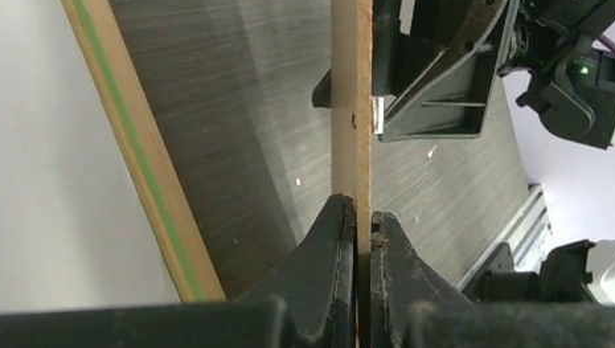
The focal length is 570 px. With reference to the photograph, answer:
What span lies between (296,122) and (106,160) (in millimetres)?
168

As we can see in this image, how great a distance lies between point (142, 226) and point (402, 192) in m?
0.30

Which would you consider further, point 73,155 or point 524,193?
point 524,193

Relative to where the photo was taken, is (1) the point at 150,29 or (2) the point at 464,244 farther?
(2) the point at 464,244

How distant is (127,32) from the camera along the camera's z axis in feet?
1.17

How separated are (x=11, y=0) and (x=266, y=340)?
32.5 centimetres

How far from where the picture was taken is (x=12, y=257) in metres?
0.30

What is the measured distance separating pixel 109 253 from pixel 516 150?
68.8 cm

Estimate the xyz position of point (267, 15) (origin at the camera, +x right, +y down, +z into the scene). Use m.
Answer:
(-0.030, -0.126, 0.453)

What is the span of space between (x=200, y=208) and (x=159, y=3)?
13.5cm

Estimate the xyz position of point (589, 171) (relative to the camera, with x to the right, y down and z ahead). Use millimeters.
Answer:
(457, -3, 878)

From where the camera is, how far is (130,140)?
0.34 m

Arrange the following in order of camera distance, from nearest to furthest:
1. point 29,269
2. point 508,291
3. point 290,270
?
point 290,270
point 29,269
point 508,291

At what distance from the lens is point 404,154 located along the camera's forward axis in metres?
0.59

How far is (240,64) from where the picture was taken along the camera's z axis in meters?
0.42

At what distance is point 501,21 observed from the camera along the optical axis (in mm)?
350

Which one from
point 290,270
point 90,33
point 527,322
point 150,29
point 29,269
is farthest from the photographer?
point 150,29

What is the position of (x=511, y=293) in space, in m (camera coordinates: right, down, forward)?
(0.239, 0.140, 0.653)

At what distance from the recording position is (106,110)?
0.34 meters

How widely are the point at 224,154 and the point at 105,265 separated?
4.34 inches

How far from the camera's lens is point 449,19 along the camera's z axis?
1.289ft

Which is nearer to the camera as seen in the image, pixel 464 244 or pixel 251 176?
pixel 251 176

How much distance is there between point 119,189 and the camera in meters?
0.34
